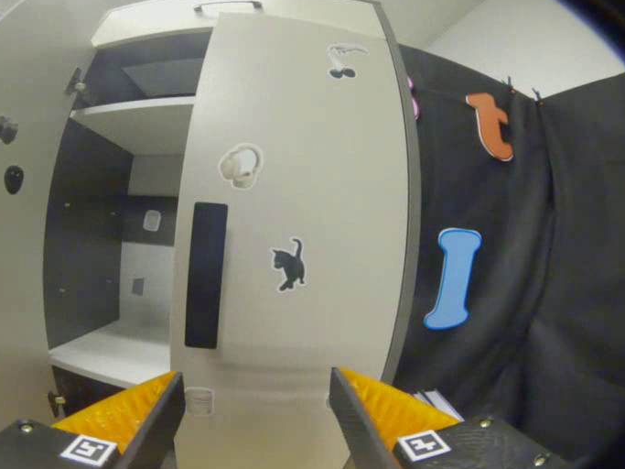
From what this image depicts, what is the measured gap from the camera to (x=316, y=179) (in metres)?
0.295

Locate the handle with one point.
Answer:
[206,274]

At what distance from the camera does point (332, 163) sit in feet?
0.984

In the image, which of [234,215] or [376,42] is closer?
[234,215]

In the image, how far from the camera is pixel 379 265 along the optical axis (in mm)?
300

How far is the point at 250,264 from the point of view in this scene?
0.273 meters

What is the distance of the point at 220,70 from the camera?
0.290 metres

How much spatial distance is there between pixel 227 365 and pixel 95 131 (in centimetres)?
48.8

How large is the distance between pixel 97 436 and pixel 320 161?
0.994 feet

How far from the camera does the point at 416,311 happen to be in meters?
0.731

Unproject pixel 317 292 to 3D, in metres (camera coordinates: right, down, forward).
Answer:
(0.006, 0.064, 0.284)

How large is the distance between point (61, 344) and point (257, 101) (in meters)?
0.539

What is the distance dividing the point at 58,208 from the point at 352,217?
431 mm

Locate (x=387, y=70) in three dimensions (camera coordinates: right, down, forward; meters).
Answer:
(0.111, -0.244, 0.327)

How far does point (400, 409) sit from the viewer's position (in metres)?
0.101

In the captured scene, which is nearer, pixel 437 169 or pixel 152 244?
pixel 152 244

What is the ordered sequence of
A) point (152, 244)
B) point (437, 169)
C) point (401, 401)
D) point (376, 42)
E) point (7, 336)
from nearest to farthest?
point (401, 401) → point (7, 336) → point (376, 42) → point (152, 244) → point (437, 169)

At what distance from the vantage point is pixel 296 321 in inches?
10.92
